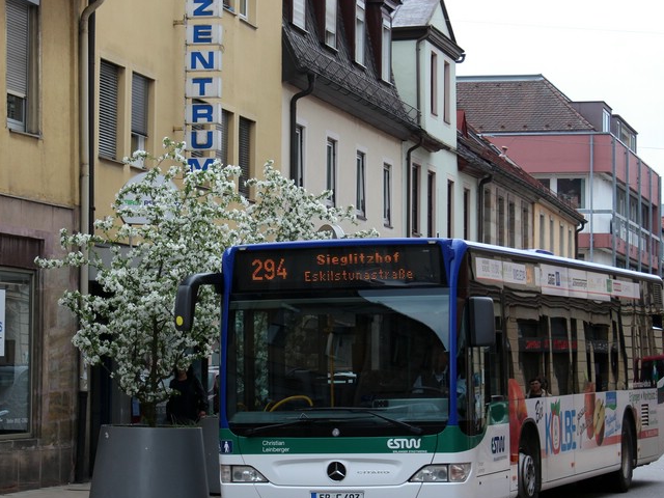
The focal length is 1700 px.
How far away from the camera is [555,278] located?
19165 millimetres

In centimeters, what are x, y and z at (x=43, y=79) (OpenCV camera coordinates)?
(-373, -219, 2178)

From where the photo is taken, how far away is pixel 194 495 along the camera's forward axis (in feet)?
59.4

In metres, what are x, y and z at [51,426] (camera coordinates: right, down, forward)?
(-3.61, 2.29, 21.75)

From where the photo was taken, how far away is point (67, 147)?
22411mm

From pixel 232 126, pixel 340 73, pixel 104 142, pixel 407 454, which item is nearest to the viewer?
pixel 407 454

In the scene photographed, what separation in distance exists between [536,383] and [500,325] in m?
1.62

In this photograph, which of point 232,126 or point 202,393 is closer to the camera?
point 202,393

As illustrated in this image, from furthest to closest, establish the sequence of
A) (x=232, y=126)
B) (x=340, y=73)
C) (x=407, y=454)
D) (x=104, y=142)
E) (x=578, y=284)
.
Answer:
(x=340, y=73)
(x=232, y=126)
(x=104, y=142)
(x=578, y=284)
(x=407, y=454)

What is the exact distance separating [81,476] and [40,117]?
4813mm

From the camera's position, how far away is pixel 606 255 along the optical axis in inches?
3014

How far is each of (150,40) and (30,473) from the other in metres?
7.16

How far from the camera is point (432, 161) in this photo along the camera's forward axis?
4339cm

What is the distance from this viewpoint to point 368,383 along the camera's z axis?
50.4 feet

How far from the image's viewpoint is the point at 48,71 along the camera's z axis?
72.0ft

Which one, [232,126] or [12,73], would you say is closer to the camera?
[12,73]

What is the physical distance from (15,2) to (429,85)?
22407mm

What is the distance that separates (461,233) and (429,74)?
605 centimetres

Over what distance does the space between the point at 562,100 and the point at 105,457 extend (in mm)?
62486

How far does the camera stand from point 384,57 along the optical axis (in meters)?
39.7

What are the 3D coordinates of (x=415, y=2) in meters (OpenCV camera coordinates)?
(2.19, -6.47, 44.66)

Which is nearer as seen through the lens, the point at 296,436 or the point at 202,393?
the point at 296,436

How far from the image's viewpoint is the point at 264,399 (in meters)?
15.7
